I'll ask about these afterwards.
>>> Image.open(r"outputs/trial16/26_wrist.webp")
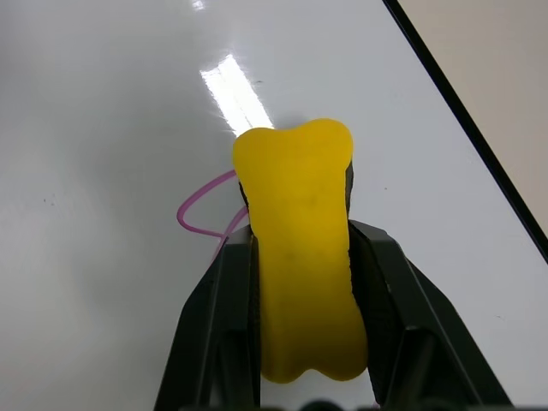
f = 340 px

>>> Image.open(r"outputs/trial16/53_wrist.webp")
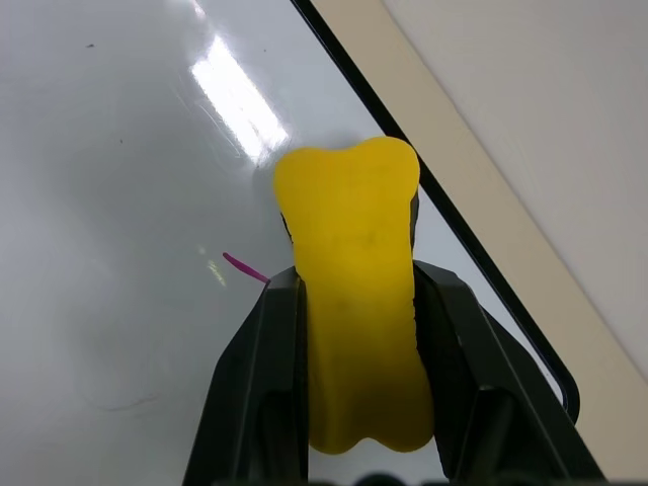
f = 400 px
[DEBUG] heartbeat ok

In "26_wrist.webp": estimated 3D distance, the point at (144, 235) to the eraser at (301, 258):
6.9 centimetres
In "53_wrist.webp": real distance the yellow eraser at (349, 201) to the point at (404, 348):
3.4 centimetres
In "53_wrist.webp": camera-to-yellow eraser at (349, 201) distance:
9.1 centimetres
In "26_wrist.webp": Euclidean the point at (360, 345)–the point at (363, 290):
1.2 centimetres
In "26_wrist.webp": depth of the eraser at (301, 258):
8.1 centimetres
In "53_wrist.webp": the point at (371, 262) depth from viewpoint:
8.5 centimetres
